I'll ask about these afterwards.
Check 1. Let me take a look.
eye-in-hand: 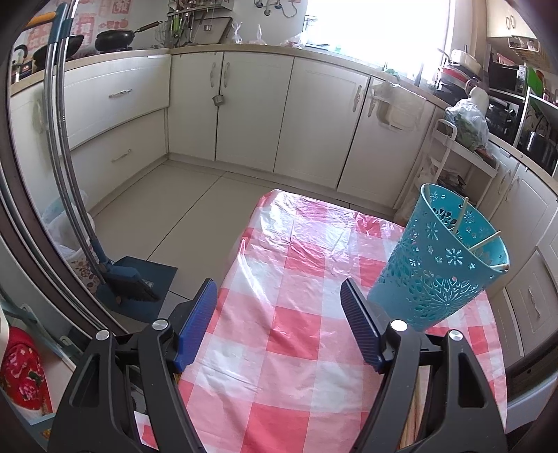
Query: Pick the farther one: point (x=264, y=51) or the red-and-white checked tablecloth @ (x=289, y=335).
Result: point (x=264, y=51)
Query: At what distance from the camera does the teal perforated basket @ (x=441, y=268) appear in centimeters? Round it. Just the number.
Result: 14
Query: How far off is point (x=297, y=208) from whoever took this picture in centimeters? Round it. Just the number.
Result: 37
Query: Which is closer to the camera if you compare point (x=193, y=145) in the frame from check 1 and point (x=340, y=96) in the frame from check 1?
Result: point (x=340, y=96) in the frame from check 1
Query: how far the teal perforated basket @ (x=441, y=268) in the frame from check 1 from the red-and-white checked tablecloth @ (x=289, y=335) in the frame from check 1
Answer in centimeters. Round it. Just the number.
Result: 16
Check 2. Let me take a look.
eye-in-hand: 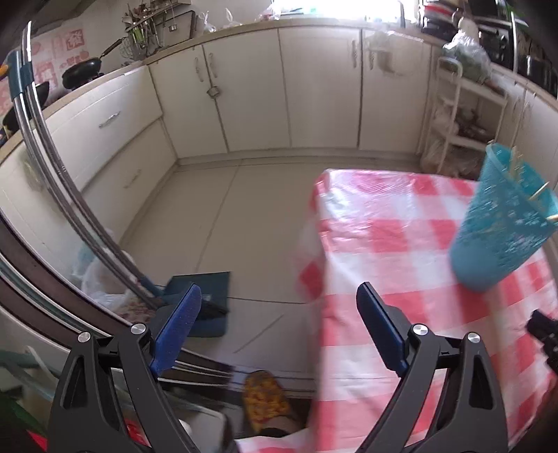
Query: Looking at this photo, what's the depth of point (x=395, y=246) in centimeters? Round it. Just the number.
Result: 24
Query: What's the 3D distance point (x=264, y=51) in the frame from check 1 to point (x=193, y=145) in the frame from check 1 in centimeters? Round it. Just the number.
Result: 71
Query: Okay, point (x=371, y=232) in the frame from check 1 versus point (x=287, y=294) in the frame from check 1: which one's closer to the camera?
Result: point (x=287, y=294) in the frame from check 1
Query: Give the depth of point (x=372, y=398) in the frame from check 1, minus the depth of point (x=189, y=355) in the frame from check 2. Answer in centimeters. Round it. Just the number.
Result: -19
